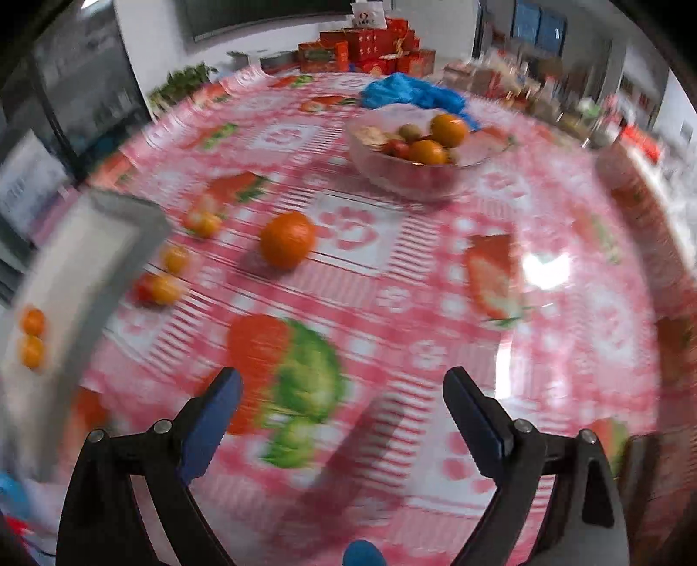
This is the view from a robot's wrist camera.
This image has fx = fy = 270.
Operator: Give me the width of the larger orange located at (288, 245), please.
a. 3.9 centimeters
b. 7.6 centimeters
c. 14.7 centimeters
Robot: a.
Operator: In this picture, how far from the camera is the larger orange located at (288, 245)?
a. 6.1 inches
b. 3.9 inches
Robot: a.
